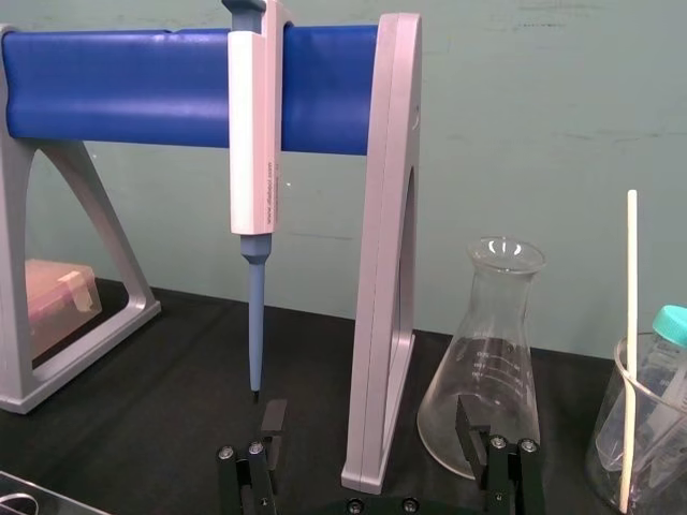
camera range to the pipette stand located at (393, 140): 22.0 cm
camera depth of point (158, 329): 43.0 cm
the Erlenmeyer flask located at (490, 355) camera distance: 24.5 cm
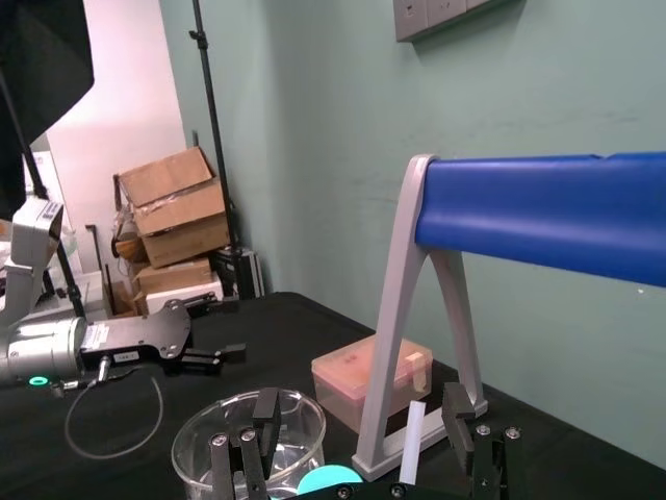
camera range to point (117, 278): 234.9 cm
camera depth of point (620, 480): 33.2 cm
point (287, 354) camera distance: 59.9 cm
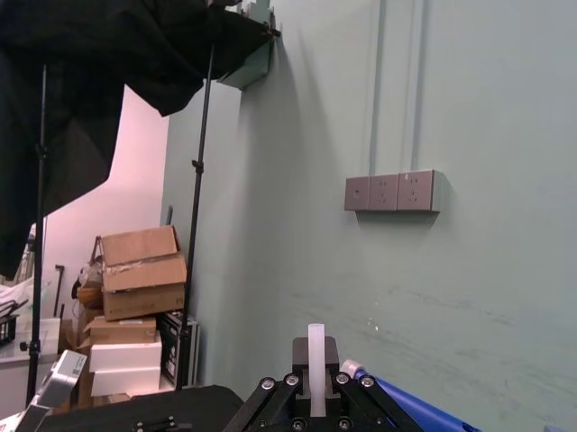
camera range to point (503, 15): 66.9 cm
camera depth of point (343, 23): 104.8 cm
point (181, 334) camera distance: 123.6 cm
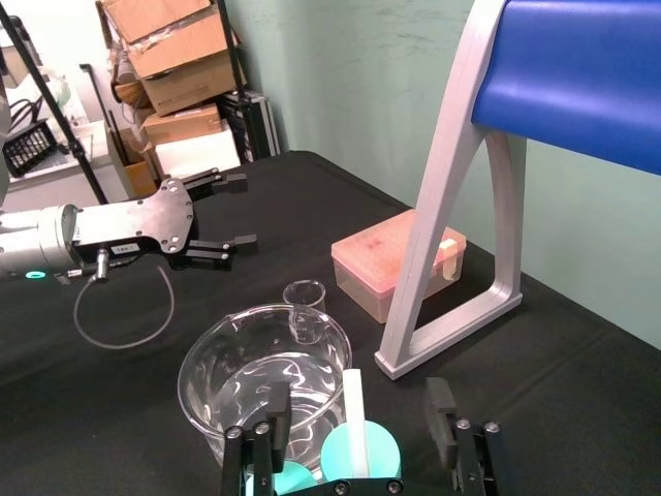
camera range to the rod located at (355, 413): 16.2 cm
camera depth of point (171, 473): 29.5 cm
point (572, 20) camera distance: 19.2 cm
